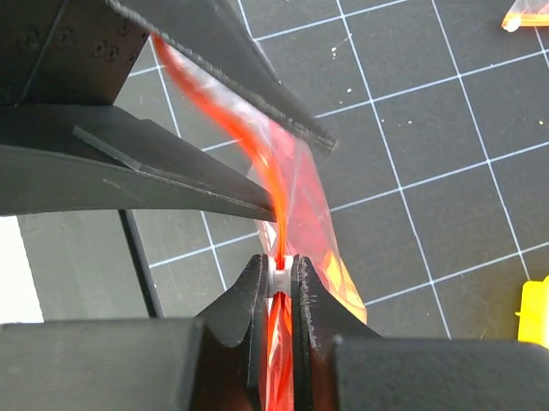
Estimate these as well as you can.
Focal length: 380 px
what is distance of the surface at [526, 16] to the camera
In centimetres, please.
41.5 cm
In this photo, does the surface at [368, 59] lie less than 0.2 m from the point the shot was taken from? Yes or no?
no
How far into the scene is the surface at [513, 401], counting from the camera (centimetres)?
2.9 cm
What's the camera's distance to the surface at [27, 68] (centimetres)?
9.7 cm
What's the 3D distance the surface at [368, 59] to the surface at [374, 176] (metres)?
0.134 m
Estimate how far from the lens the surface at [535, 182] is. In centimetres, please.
41.8 cm
